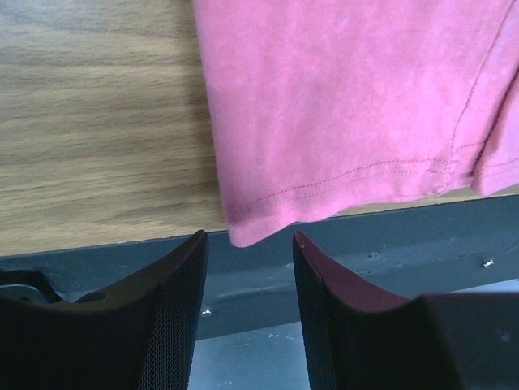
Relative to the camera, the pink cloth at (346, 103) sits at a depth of 5.1 inches.
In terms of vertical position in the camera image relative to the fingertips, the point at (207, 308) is further down.
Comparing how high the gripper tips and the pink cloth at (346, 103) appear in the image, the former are lower.
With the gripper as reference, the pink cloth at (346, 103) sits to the right.
